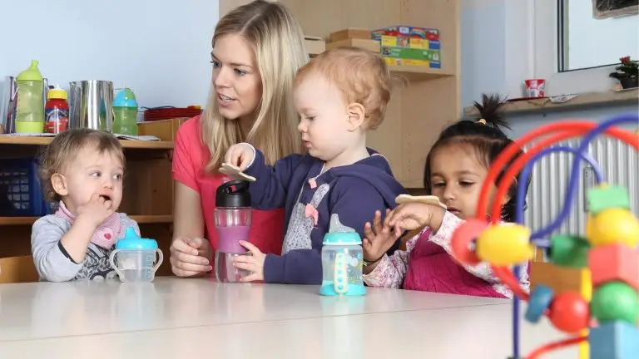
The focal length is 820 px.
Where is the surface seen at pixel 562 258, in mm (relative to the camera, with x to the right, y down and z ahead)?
(107, 35, 363)

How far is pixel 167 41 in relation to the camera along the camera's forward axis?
11.2 ft

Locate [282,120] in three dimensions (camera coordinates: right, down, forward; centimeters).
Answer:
(-9, -14, 193)

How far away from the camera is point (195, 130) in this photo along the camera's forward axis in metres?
2.03

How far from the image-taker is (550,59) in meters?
3.89

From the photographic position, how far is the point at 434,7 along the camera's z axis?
420 cm

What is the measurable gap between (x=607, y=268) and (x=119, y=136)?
2.86m

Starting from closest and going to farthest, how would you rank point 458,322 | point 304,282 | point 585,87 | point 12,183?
point 458,322
point 304,282
point 12,183
point 585,87

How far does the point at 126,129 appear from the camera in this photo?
3.26 meters

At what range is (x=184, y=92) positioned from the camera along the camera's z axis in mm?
3447

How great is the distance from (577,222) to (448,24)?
3.96 ft

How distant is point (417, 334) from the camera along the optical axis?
31.4 inches

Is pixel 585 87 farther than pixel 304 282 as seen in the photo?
Yes

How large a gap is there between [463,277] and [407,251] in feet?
0.61

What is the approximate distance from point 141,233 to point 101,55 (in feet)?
2.44

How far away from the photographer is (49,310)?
3.51 feet

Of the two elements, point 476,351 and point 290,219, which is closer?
point 476,351

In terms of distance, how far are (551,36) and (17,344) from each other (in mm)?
3537

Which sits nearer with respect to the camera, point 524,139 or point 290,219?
point 524,139

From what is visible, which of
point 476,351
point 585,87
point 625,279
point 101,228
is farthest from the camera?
point 585,87

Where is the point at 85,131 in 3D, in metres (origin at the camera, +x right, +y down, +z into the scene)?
(-0.56, -0.11, 1.97)

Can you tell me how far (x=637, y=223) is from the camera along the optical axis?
34cm
